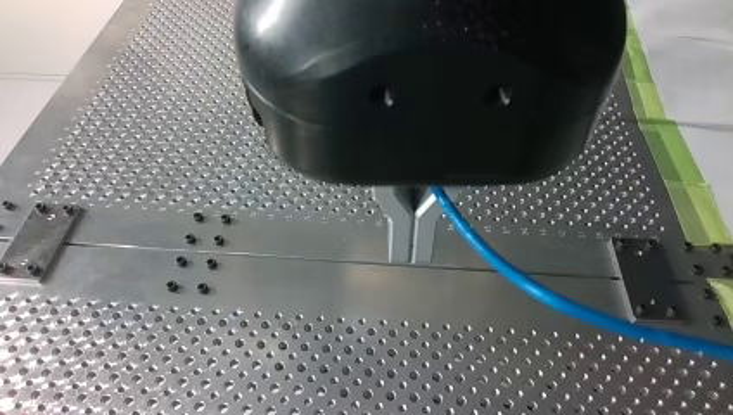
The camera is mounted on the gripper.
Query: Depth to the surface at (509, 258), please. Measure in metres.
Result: 0.549 m
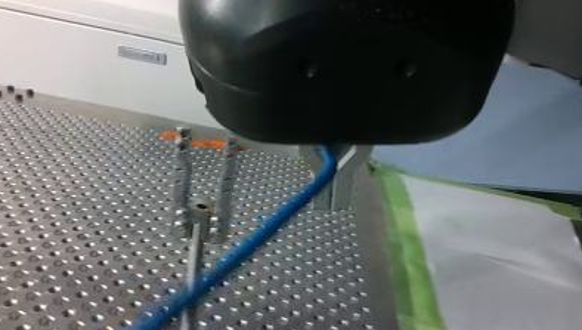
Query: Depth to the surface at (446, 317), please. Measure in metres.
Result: 0.393 m
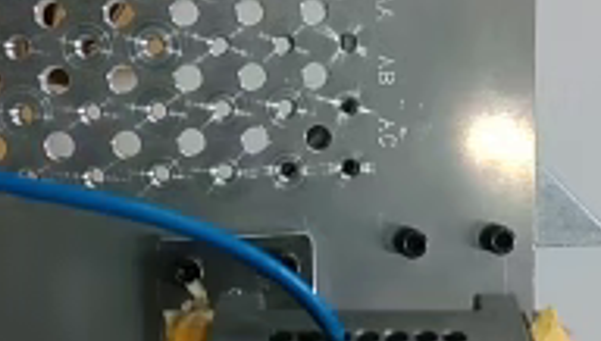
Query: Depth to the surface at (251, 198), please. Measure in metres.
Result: 0.302 m
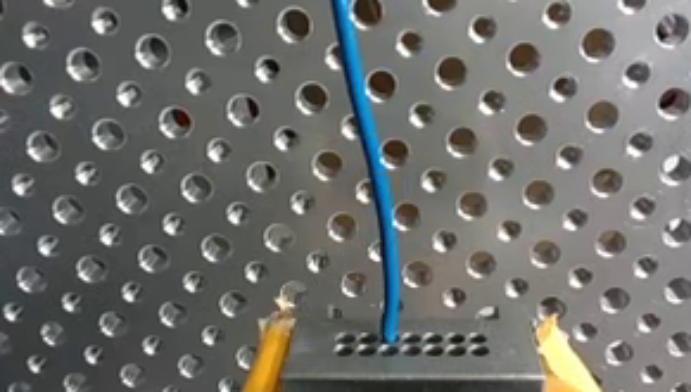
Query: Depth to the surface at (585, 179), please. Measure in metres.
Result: 0.209 m
